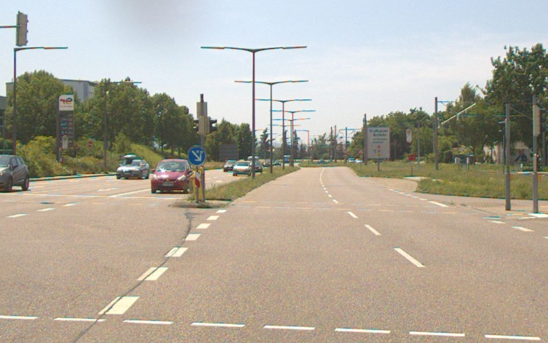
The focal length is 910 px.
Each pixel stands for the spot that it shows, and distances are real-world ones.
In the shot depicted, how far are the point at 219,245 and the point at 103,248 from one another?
212 centimetres

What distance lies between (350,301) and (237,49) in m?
54.4

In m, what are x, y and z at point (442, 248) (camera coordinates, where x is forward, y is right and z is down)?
(16.39, 3.06, 1.33)

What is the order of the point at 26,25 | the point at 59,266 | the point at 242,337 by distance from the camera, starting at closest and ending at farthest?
the point at 242,337
the point at 59,266
the point at 26,25

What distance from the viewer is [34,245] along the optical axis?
16371 mm

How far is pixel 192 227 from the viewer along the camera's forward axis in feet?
68.4

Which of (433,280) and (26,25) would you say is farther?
(26,25)

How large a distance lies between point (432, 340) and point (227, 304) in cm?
267

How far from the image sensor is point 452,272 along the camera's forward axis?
12.7 meters

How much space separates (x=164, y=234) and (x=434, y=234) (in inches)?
230

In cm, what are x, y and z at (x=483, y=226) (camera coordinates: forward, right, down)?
(2185, 507, 128)

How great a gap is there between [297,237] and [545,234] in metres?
5.72

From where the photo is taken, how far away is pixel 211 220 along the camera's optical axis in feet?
77.5

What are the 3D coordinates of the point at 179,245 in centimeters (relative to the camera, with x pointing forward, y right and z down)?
(1667, -172, 129)

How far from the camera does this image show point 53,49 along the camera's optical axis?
6395 centimetres

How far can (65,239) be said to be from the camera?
58.5 feet

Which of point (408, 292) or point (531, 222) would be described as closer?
point (408, 292)

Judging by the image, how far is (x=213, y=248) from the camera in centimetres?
1622

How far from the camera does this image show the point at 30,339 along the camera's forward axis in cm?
797

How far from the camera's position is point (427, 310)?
946cm

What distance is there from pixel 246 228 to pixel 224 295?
1016 centimetres

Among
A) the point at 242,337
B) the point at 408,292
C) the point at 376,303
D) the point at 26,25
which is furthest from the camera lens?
the point at 26,25

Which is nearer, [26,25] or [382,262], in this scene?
[382,262]
